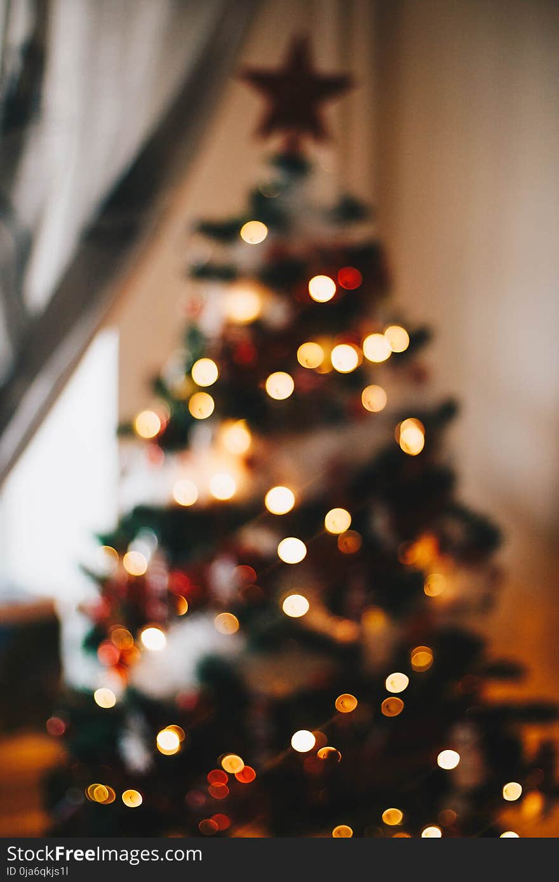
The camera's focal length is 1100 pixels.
Tell me how wide the star tree topper at (296,94) is.
A) 0.20 meters B) 0.34 meters
Answer: A)
Find the distance between the christmas tree at (295,559) and the camera.
A) 1.87 meters B) 0.95 meters C) 0.49 meters
Answer: A)
